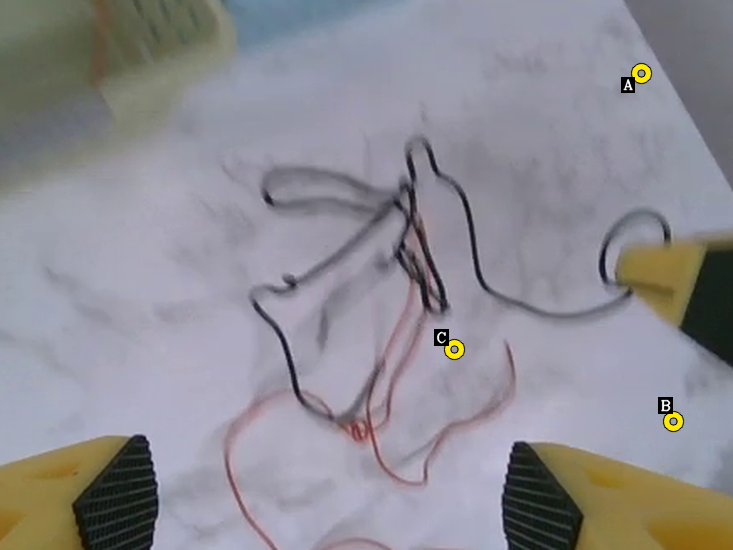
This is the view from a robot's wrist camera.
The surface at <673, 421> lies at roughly 45.4 centimeters from the camera.
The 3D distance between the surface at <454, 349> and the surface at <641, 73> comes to 32.0 centimeters.
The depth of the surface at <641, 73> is 54.8 centimeters.
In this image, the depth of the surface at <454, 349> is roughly 37.7 centimeters.
